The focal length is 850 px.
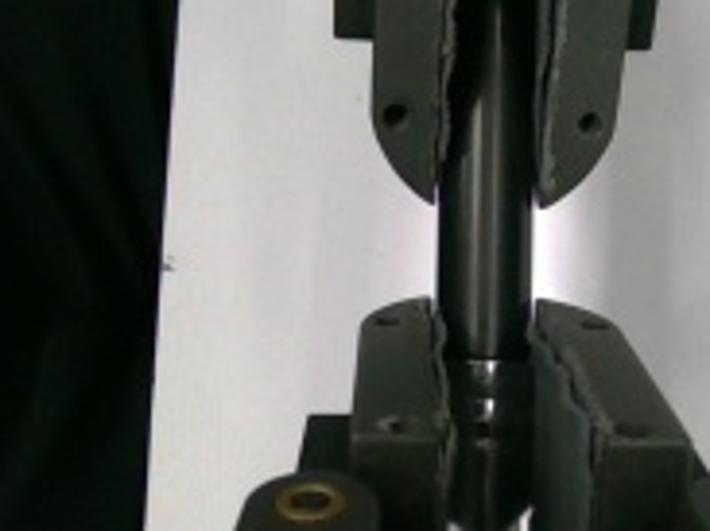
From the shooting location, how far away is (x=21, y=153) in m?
0.30

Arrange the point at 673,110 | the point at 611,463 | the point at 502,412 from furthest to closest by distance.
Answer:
the point at 673,110 → the point at 502,412 → the point at 611,463

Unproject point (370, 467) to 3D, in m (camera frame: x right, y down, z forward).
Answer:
(0.001, 0.018, 0.073)

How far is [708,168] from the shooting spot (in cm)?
17.9

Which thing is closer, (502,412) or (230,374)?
(502,412)

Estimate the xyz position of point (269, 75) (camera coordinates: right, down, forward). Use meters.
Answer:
(-0.019, -0.044, 0.200)

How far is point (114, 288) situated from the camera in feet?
1.00

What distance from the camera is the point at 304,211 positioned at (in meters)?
0.19

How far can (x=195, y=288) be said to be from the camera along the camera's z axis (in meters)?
0.19

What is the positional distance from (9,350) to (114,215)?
0.06 metres

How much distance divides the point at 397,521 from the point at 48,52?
275 millimetres

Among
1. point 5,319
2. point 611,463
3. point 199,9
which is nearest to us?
point 611,463

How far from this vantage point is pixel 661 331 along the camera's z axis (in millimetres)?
173

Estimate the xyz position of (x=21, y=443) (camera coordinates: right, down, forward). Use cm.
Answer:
(-11.1, 6.0, 28.4)

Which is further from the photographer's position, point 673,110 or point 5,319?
point 5,319

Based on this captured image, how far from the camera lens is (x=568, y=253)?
180mm

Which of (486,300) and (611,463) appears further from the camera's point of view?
(486,300)

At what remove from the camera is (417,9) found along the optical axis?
0.11 m

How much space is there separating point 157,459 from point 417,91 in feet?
0.38

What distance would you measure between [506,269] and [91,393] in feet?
0.77

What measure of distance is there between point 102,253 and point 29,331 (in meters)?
0.04

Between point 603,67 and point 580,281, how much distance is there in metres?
0.08

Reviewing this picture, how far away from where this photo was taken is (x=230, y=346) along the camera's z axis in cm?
18.7
